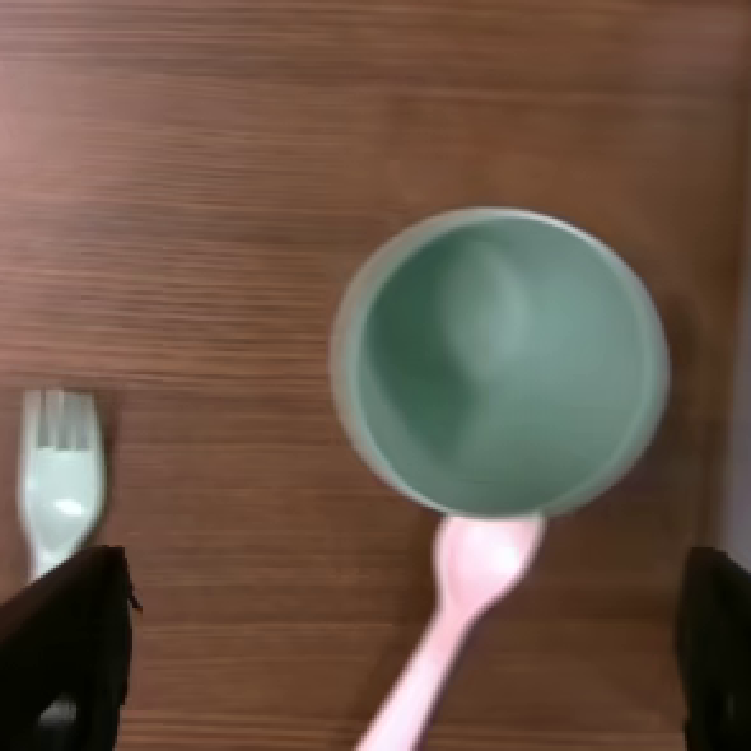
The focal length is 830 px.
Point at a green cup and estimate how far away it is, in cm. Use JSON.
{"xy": [500, 347], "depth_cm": 27.3}
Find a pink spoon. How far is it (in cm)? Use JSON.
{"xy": [484, 546], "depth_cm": 28.7}
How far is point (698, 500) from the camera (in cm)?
29.9
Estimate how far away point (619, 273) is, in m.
0.20
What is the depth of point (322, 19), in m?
0.26
